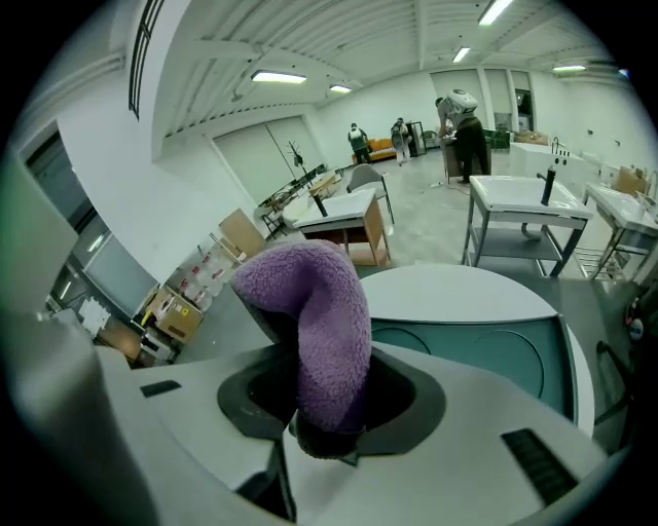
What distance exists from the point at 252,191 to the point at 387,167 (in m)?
3.72

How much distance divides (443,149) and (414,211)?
1.35 m

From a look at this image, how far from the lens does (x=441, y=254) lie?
4.455 ft

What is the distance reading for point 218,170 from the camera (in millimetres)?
2415

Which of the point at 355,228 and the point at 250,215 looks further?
the point at 250,215

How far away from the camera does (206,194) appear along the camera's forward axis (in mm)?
2288

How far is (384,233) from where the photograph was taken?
138.9 cm

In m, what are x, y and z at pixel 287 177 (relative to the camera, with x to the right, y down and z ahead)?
(-1.247, -2.470, 3.966)

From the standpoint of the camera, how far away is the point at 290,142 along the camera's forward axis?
12.820ft

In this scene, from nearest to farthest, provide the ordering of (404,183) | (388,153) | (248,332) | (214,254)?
(248,332) < (214,254) < (404,183) < (388,153)

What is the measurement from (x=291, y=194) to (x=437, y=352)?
165.02 inches

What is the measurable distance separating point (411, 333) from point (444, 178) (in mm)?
3495

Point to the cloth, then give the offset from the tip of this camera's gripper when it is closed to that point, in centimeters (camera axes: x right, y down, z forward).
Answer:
(317, 323), offset (0.0, -2.3, -2.9)

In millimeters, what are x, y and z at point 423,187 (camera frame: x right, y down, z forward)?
(1659, -1401, 2417)

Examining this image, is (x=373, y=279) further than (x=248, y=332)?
No

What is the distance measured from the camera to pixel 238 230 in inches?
110.15

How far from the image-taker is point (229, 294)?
6.417ft

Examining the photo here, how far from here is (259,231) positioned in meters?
3.26
